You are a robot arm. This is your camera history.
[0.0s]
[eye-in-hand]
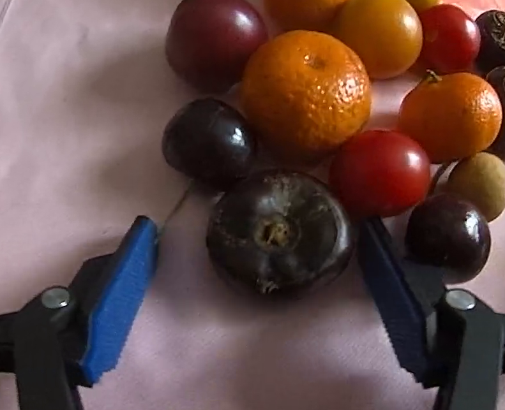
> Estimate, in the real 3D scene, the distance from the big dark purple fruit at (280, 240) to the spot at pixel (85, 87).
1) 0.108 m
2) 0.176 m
1
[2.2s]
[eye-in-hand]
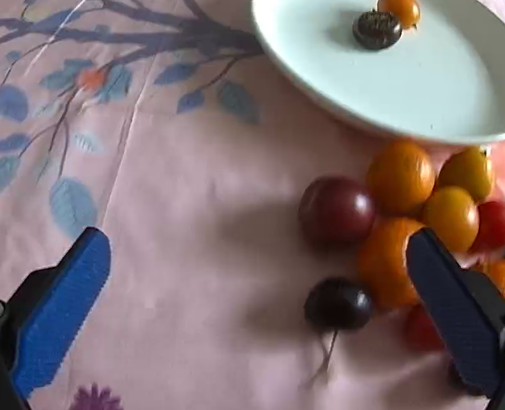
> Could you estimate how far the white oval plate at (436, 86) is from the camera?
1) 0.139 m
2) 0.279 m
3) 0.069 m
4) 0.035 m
2
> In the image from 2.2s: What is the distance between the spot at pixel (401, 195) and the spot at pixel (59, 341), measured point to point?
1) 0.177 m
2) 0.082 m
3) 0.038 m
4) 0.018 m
1
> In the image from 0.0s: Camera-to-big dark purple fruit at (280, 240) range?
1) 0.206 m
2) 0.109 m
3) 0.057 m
2
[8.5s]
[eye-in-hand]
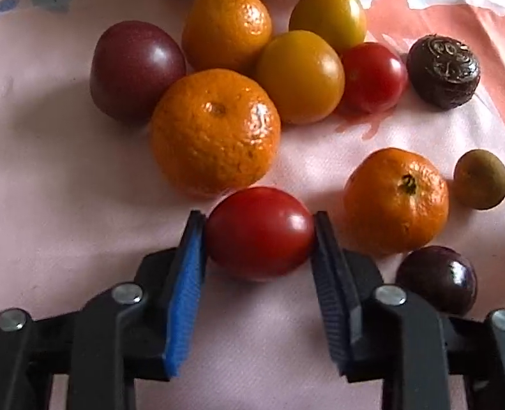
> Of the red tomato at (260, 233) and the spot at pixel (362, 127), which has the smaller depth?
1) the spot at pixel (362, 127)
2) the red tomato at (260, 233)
2
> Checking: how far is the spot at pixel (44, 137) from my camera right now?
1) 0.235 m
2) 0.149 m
2
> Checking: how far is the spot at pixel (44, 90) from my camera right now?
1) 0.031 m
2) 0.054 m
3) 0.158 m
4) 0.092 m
3
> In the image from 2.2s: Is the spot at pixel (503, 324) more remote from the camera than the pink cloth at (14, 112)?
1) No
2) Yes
1
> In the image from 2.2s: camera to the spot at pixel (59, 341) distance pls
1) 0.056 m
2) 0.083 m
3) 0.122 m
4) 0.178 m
2
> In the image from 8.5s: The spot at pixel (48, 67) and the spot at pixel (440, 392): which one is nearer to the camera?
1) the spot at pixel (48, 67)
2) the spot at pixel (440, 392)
2
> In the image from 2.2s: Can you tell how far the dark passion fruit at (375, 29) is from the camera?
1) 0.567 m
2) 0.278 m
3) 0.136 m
2
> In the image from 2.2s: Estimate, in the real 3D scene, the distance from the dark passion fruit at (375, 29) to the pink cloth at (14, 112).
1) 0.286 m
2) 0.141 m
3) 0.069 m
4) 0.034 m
1
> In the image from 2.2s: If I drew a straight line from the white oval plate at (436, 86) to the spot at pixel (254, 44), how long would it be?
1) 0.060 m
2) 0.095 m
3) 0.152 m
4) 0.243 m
3
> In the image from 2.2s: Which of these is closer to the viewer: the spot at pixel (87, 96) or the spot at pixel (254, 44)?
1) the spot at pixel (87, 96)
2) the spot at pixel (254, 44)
1
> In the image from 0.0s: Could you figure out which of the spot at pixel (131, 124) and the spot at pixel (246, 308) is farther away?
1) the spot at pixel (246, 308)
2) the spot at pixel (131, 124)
2
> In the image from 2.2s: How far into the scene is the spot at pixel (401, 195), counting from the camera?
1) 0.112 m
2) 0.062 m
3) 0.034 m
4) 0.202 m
4
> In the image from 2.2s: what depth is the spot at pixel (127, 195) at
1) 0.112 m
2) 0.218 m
2
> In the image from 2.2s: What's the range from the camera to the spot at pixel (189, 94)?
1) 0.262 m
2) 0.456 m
1
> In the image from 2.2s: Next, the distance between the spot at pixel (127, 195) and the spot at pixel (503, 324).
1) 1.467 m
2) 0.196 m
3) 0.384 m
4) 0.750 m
2
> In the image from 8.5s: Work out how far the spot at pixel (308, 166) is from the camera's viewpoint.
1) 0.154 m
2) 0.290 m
1
